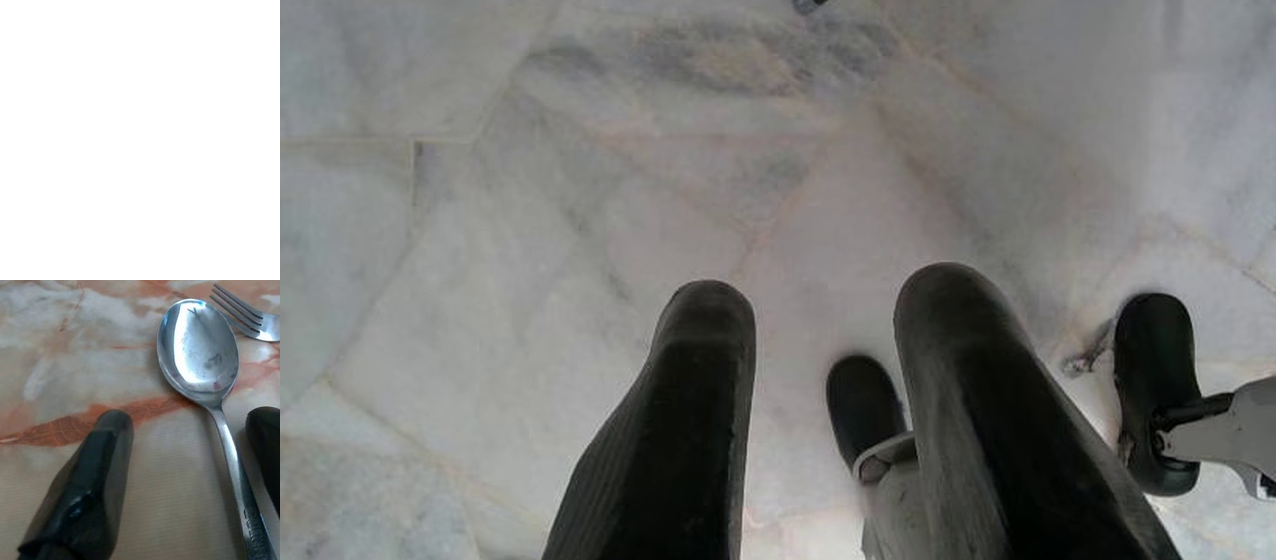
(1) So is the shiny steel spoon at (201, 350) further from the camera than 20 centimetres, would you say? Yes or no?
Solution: No.
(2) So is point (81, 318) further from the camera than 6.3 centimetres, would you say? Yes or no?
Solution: Yes.
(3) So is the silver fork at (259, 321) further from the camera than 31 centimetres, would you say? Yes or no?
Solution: No.
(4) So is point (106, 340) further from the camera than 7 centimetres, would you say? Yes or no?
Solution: Yes.
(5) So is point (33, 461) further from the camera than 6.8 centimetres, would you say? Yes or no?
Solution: Yes.
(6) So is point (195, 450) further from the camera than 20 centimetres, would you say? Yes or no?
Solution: No.
